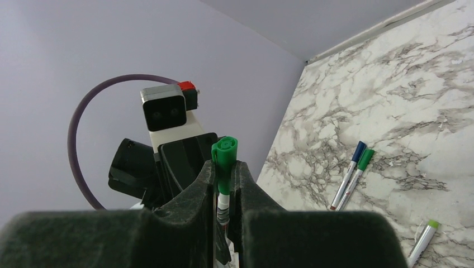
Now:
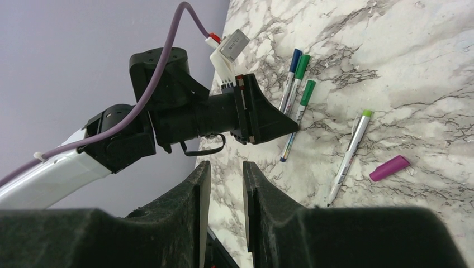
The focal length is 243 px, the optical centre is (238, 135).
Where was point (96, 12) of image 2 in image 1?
[188, 77]
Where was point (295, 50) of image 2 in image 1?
[360, 142]
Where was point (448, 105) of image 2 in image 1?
out of view
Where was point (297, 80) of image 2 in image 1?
[358, 170]
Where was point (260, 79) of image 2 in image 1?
[320, 158]
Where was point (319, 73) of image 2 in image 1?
[382, 170]
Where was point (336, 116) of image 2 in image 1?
[398, 217]
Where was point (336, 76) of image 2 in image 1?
[401, 177]
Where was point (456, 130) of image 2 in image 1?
out of view
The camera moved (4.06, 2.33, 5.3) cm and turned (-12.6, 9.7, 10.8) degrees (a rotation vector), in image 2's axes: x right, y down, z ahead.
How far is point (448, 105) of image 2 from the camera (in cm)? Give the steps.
Same point in image 1: out of view, so can't triangulate
Estimated depth ≈ 22.7 cm
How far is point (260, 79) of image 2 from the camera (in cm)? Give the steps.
Same point in image 1: (320, 158)
Lens distortion: small
Without the rotation = (320, 158) rotated by (12.6, -9.7, -10.8) degrees = (275, 93)
Disparity in x = 275 - 260 = 15 px
Pixels from centre = 275 - 238 = 37 px
Depth = (focal length * move right - pixels from centre * move ahead) / disparity = (243 * 4.06 - 37 * 5.3) / 15 = (986.58 - 196.1) / 15 = 790.48 / 15 = 52.7 cm
